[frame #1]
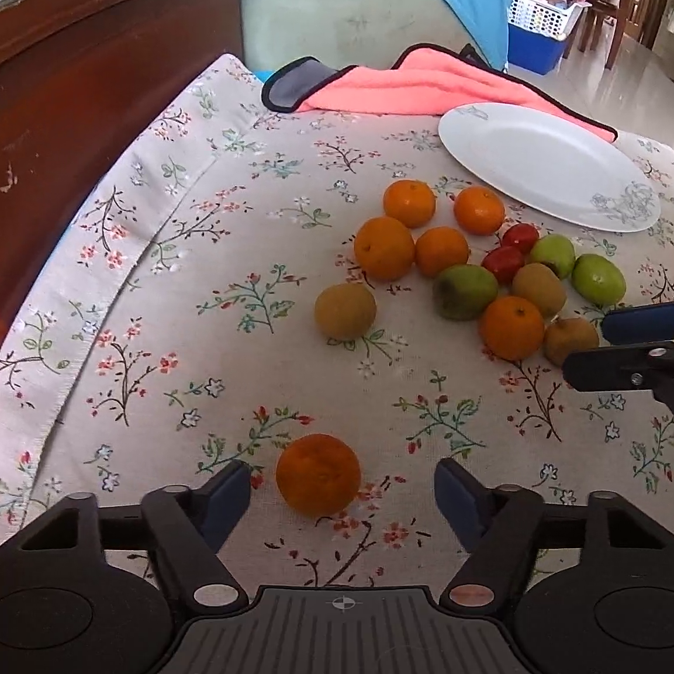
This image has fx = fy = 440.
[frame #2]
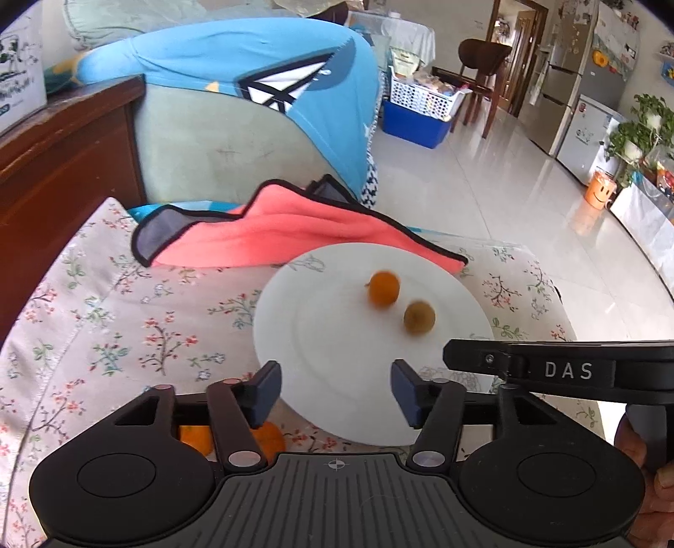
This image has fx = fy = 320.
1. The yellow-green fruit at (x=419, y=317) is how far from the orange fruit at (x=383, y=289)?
Just about 4.0 cm.
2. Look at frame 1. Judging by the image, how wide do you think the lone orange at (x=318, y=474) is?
Just about 3.2 cm.
